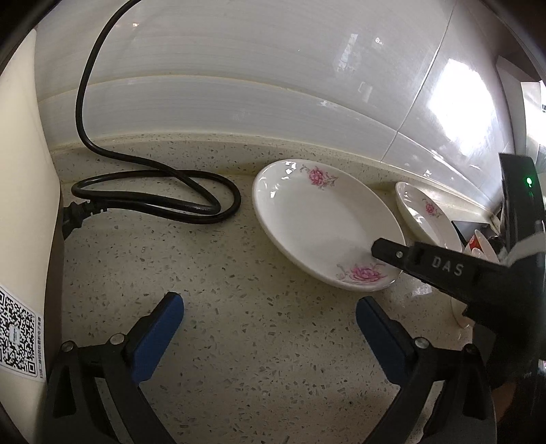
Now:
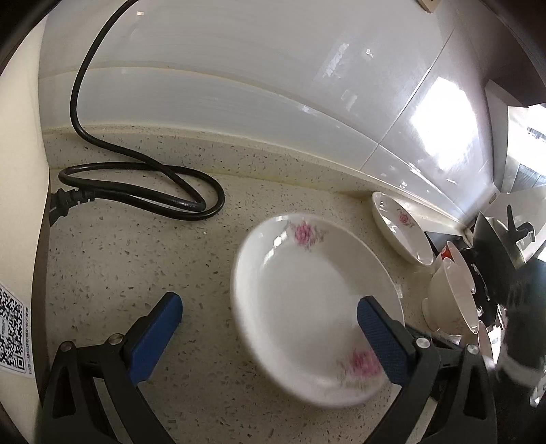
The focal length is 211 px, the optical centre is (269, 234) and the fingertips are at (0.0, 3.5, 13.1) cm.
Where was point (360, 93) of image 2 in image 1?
[375, 83]
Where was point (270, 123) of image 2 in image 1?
[283, 119]
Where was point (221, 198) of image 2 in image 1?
[237, 199]
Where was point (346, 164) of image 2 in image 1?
[366, 155]
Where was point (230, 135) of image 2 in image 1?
[243, 135]
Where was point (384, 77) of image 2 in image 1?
[395, 64]
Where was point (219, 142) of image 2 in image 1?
[231, 143]
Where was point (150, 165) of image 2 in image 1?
[164, 171]
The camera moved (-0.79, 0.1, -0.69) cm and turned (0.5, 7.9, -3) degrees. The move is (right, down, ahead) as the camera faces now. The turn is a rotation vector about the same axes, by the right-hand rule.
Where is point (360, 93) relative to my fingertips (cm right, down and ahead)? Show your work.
Same point in image 1: (375, 83)
Lens distortion: too large to triangulate
Depth by eye ≈ 18.5 cm
Right of the camera ≈ 10.5 cm
Down from the camera ≈ -16.2 cm
Offset = (right, down, depth) - fingertips = (10.5, -16.2, 18.5) - (0.0, 3.5, 13.1) = (10.5, -19.7, 5.4) cm
Between the fingers? no
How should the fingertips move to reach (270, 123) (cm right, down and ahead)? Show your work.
Same point in image 1: (283, 119)
Lens distortion: too large to triangulate
Depth by eye ≈ 19.0 cm
Right of the camera ≈ 0.1 cm
Down from the camera ≈ -11.1 cm
Offset = (right, down, depth) - fingertips = (0.1, -11.1, 19.0) - (0.0, 3.5, 13.1) = (0.1, -14.6, 5.9) cm
Between the fingers? no
